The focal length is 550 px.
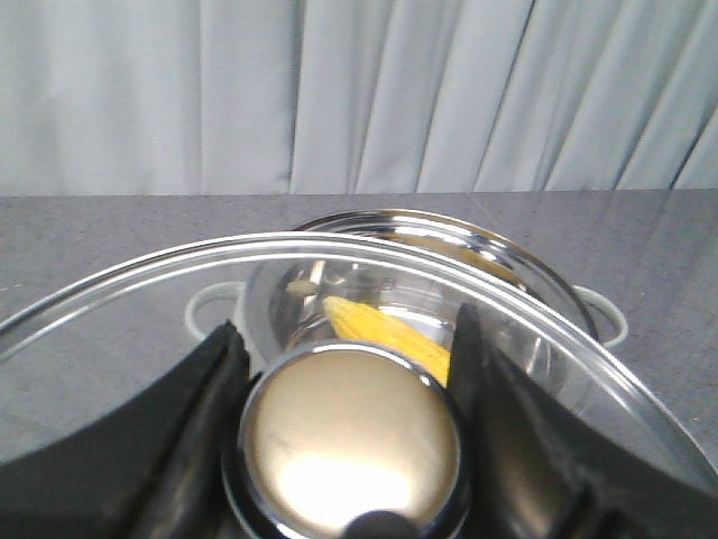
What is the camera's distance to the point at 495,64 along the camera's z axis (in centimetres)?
72.7

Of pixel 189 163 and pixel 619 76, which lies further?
pixel 619 76

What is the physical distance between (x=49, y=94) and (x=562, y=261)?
63.3cm

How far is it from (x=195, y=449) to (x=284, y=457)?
0.01 metres

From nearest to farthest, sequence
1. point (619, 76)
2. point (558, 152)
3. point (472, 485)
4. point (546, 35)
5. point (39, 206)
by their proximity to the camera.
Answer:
1. point (472, 485)
2. point (39, 206)
3. point (546, 35)
4. point (619, 76)
5. point (558, 152)

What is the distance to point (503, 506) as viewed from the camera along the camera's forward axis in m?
0.09

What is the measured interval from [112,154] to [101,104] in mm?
62

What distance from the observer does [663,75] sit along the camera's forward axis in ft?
2.67

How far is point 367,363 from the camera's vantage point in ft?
0.35

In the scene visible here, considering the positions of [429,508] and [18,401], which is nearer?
[429,508]

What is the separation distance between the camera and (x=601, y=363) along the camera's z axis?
17.8 cm

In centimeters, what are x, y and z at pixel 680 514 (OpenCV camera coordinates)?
(3.6, 3.1, 6.3)

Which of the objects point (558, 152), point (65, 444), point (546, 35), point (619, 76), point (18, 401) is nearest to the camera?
point (65, 444)

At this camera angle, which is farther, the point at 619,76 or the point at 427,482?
the point at 619,76

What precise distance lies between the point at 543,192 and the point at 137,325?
2.084 ft

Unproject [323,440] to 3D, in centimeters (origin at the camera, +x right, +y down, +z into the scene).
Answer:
(-0.6, 3.3, 9.4)

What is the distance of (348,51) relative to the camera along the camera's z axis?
662 mm

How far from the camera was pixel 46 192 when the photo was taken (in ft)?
2.21

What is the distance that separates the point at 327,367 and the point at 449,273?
0.367 ft

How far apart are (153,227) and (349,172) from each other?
269 millimetres

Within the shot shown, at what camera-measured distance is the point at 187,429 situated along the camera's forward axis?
84 mm

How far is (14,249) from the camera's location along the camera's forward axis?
577mm

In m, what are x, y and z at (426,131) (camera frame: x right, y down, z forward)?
(0.094, -0.158, 0.775)
